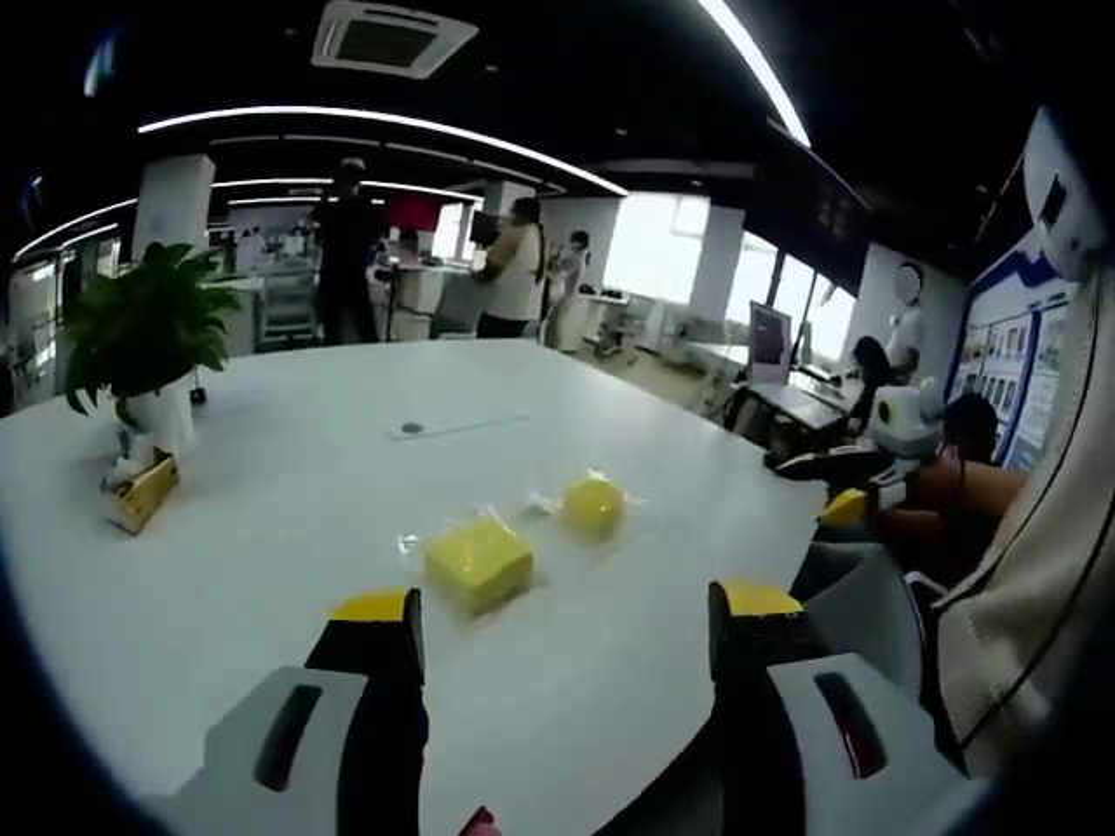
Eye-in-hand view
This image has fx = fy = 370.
Input: the rounder block at (593, 505) how wide
Output: about 3.0 inches
Input: What is the distance between the camera and the square block at (478, 559)?
Output: about 12.9 inches
Input: What's the distance to the white table at (316, 436) from the camera position?
Output: about 20.3 inches
Input: At what distance from the camera does the rounder block at (593, 505) appear?
Output: about 17.8 inches
